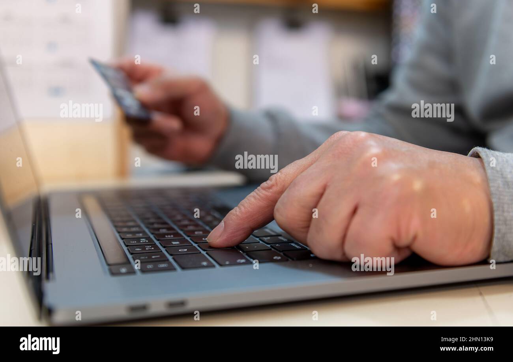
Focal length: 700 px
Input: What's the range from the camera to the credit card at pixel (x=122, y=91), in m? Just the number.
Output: 0.650
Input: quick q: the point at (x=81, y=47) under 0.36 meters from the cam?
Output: no
